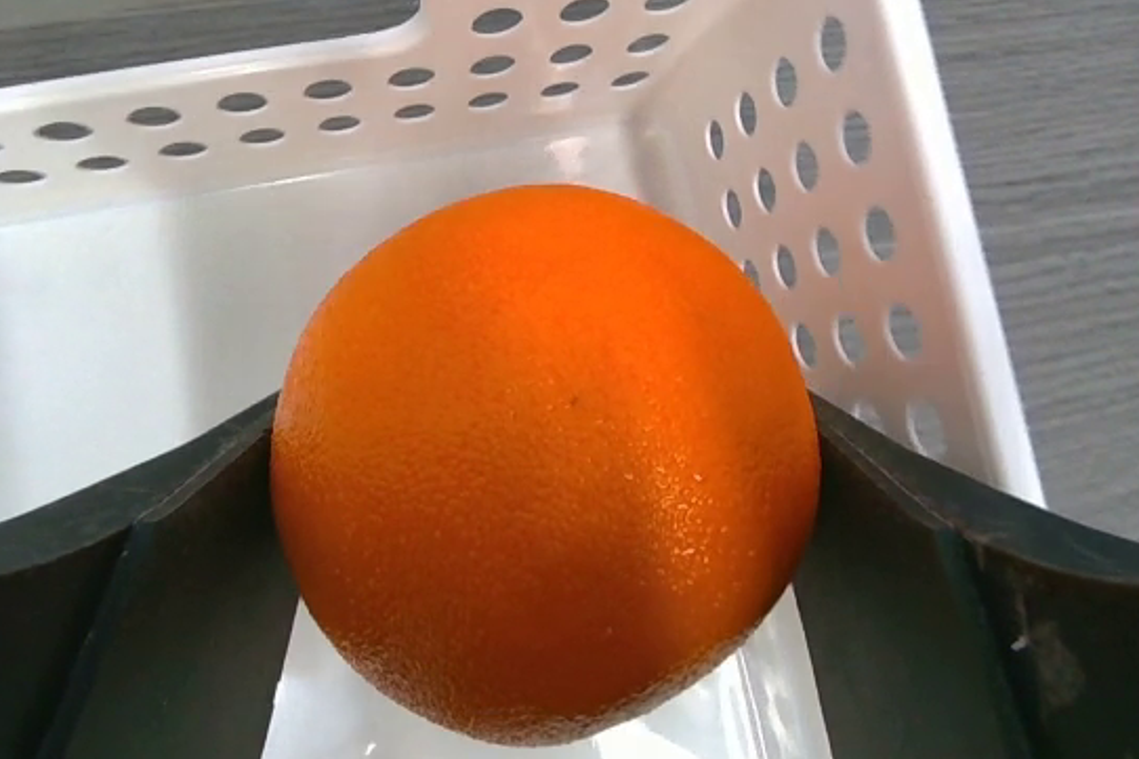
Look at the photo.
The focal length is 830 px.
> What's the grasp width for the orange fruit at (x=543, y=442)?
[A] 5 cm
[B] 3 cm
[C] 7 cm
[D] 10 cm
C
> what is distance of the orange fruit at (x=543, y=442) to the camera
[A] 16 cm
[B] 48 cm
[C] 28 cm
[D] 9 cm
D
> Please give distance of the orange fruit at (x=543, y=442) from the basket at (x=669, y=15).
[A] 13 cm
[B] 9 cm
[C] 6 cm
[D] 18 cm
B
